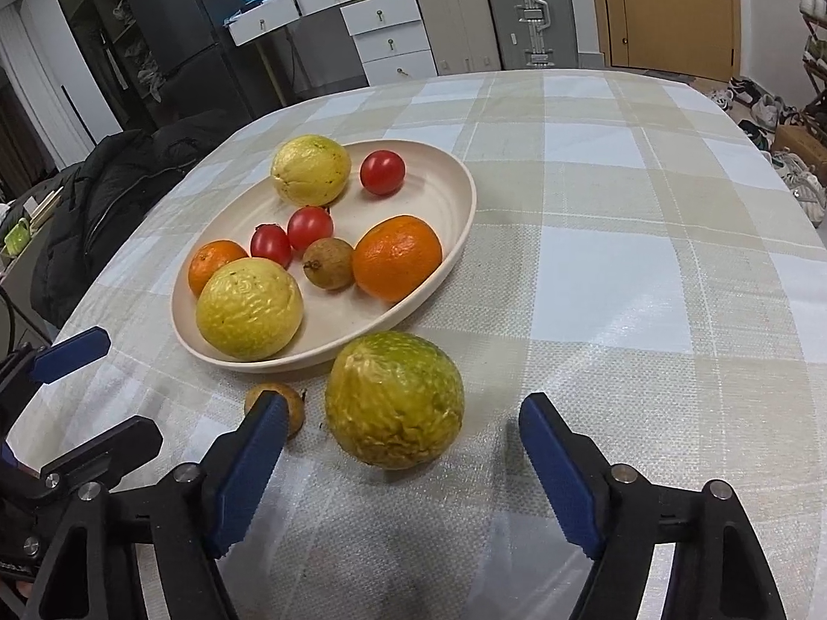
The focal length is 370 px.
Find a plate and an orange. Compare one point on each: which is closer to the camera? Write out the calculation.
Plate: at (437, 191), depth ≈ 23.0 cm
Orange: at (400, 251), depth ≈ 16.4 cm
Comparison: 16.4 < 23.0
Closer to the camera: orange
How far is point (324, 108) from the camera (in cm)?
45.1
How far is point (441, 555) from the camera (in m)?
0.108
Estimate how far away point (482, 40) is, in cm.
127.5
